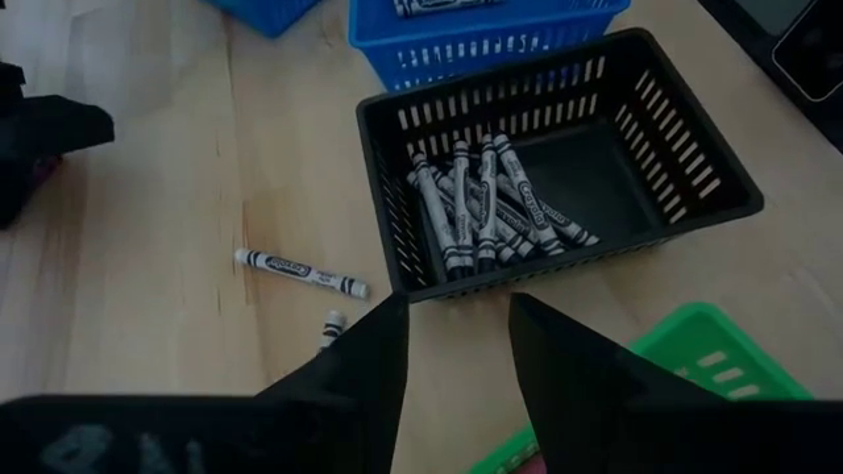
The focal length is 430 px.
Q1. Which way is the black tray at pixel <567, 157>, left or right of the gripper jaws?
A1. Right, that's it.

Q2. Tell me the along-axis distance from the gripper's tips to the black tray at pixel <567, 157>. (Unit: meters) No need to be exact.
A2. The black tray at pixel <567, 157>: 0.16 meters.

